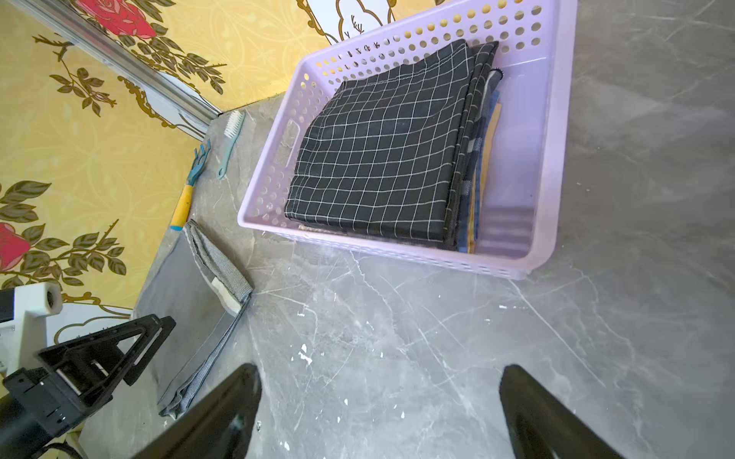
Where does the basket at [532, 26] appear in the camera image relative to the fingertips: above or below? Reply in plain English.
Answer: The basket at [532, 26] appears above the fingertips in the camera image.
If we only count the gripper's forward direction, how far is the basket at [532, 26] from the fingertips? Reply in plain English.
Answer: In the pointing direction, the distance still to close between the jaws and the basket at [532, 26] is 10.2 inches.
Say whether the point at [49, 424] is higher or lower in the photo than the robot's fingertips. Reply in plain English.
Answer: In the photo, the point at [49, 424] appears lower than the robot's fingertips.
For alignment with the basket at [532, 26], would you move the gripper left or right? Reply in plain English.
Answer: To grasp the basket at [532, 26], the jaws have to slide right.
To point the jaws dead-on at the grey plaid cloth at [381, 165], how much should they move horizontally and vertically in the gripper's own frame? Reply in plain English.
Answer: The sideways and vertical offset from the gripper's axis to the grey plaid cloth at [381, 165] is 0.3 inches right and 0.9 inches up.
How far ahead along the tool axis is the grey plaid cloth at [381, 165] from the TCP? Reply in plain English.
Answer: In the gripper's forward direction, the gap from the tips to the grey plaid cloth at [381, 165] measures 8.5 inches.
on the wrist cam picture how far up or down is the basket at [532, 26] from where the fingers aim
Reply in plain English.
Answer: The up/down offset of the basket at [532, 26] from the tool axis, in the end effector's frame, is 5.7 inches up.
